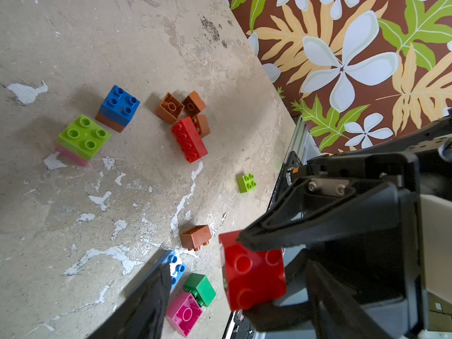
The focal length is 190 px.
Given the gripper's current pointing direction, how far ahead of the fingertips is the blue cube at x=119, y=107? Answer in m. Round it.

Approximately 0.17 m.

Looking at the image, is the blue cube at x=119, y=107 situated on the gripper's left or right?

Left.

Which way in the onboard image, up or down, gets the tool pointing at the blue cube at x=119, y=107?

Up.

